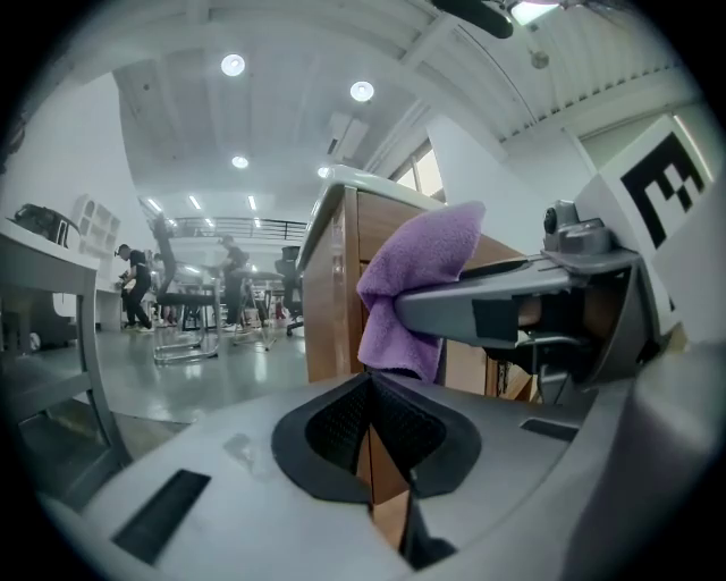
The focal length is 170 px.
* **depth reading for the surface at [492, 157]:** 175.0 cm
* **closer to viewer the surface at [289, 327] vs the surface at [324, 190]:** The surface at [324, 190]
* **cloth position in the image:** [414, 284]
